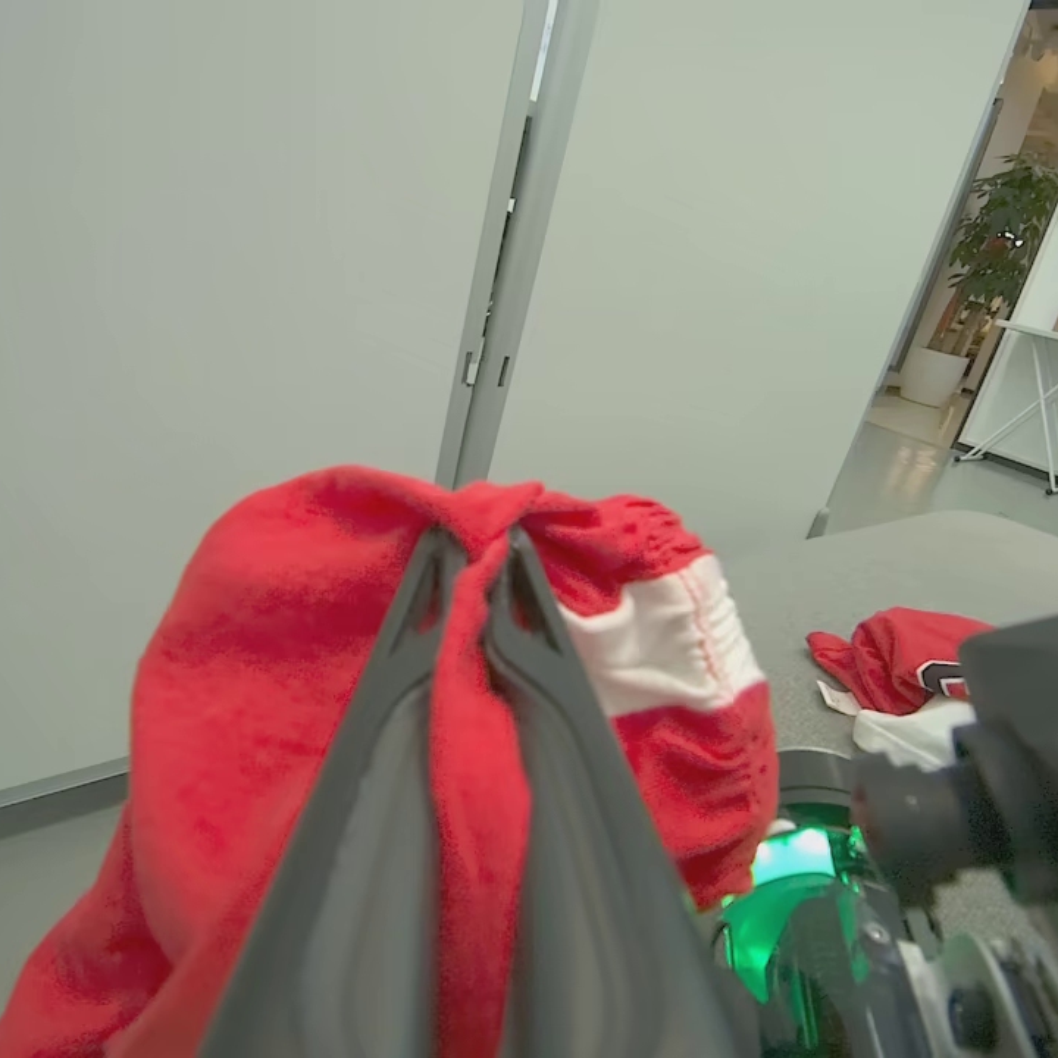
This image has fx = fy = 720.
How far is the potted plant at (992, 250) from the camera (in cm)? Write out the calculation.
True size ~ 150.2 cm
Edges: (933, 404), (1030, 155)
Size in the image = sqrt((1030 - 933)**2 + (404 - 155)**2) = 267 px
Distance = focal length * true size / size in the image = 720 * 150.2 / 267 = 405.0 cm
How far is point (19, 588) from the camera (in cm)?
57.5
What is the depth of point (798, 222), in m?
1.01
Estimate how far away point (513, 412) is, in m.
0.84
